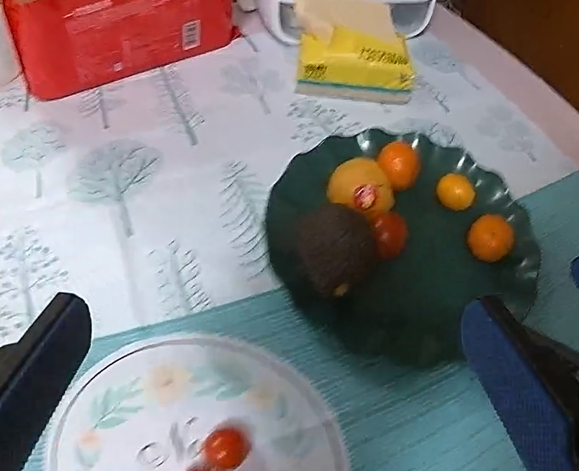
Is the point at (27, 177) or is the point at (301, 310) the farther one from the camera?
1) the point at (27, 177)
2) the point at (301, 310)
1
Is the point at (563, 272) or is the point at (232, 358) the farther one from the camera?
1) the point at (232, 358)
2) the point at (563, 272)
2
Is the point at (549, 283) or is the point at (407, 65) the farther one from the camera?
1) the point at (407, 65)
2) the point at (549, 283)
1
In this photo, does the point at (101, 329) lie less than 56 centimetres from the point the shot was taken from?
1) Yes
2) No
1
